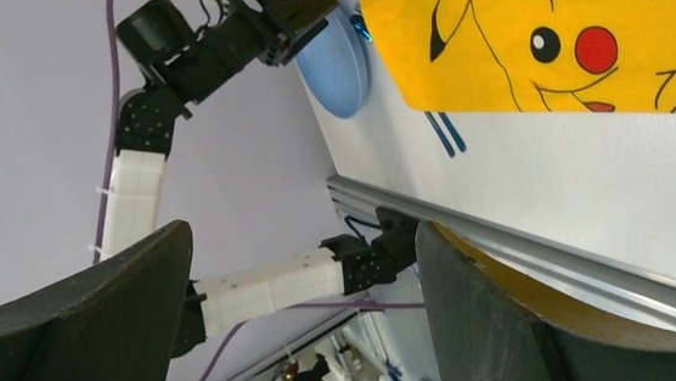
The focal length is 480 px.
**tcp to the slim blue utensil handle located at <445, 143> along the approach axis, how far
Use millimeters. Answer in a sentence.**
The approach depth from the fingertips to the slim blue utensil handle located at <445, 143> is about 294 mm.

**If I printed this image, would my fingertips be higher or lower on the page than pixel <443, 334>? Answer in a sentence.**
In the image, the fingertips appear higher than pixel <443, 334>.

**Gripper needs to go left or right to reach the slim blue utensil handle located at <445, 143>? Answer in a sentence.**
To reach the slim blue utensil handle located at <445, 143>, the hand has to go right.

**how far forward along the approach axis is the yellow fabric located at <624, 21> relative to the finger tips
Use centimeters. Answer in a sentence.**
The approach depth from the fingertips to the yellow fabric located at <624, 21> is about 19.0 cm.

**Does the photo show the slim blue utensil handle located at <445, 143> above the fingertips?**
Yes.

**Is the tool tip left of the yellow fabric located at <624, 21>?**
Yes.

